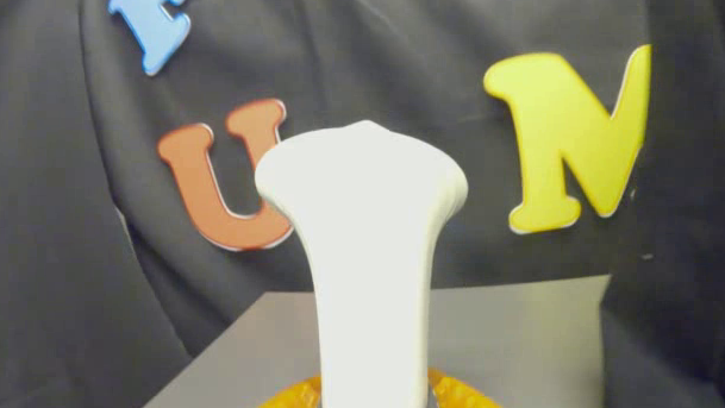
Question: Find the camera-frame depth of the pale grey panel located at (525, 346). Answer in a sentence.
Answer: In camera coordinates, the pale grey panel located at (525, 346) has a depth of 31.8 centimeters.

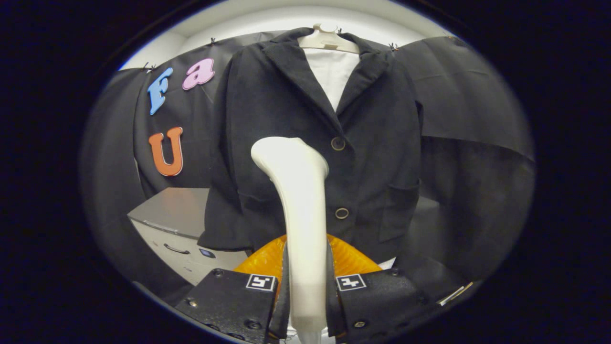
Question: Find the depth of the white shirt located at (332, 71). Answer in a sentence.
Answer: In camera coordinates, the white shirt located at (332, 71) has a depth of 22.3 centimeters.

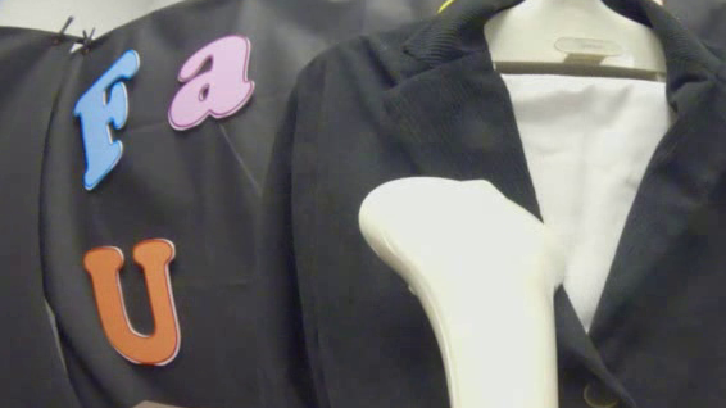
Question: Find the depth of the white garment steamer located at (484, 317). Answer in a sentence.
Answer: In camera coordinates, the white garment steamer located at (484, 317) has a depth of 10.9 centimeters.

